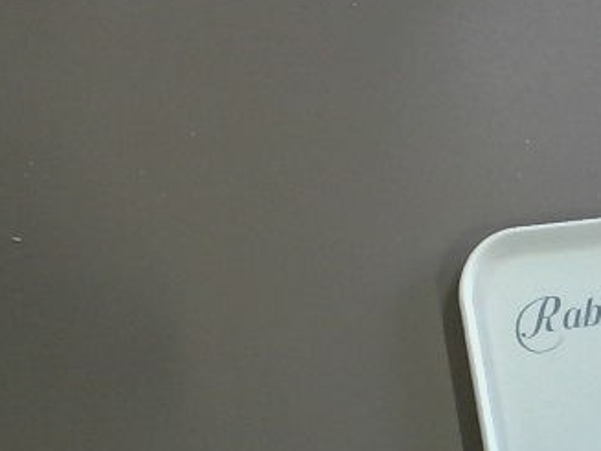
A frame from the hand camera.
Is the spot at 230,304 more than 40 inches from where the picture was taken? no
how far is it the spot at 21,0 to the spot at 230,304 7.6 inches
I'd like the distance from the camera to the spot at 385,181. 17.4 inches
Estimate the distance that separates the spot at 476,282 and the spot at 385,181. 2.8 inches
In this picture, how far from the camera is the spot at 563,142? 18.0 inches
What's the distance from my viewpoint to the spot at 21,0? 17.8 inches
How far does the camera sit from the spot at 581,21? 18.8 inches
